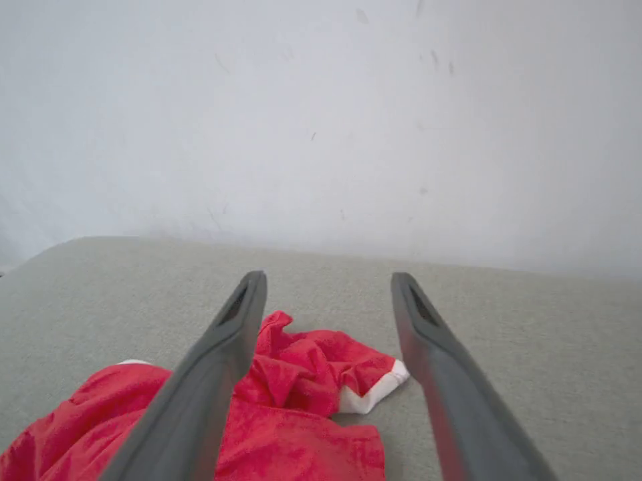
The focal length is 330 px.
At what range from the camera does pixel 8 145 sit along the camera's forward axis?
70.3cm

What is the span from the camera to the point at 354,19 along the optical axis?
356mm

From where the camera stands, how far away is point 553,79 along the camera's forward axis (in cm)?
32.6

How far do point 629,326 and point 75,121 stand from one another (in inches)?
32.81

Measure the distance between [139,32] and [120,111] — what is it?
0.481 ft

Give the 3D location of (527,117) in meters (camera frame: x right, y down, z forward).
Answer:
(0.228, -0.137, 0.354)

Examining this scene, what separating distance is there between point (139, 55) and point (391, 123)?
37.5 centimetres

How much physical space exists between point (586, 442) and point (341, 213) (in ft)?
1.271

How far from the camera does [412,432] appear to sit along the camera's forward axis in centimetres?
21.9

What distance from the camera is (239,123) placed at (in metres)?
0.484

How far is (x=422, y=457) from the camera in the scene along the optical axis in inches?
8.09

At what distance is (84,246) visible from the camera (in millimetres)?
556

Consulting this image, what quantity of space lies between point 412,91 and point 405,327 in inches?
14.13

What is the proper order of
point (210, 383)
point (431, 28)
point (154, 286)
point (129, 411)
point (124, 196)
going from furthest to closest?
point (124, 196)
point (154, 286)
point (431, 28)
point (129, 411)
point (210, 383)

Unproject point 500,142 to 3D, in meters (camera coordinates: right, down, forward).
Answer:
(0.211, -0.115, 0.379)

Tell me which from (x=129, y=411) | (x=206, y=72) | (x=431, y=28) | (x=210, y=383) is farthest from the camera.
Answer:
(x=206, y=72)

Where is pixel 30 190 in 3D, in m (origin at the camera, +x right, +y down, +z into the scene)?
(-0.692, -0.119, 0.778)

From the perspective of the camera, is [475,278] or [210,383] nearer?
[210,383]

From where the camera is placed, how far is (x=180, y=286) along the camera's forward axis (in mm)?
397

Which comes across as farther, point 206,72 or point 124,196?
point 124,196

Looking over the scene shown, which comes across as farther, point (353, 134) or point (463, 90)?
point (353, 134)

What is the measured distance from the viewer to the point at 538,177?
387 mm

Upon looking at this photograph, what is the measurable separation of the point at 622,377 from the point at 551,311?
0.247 ft
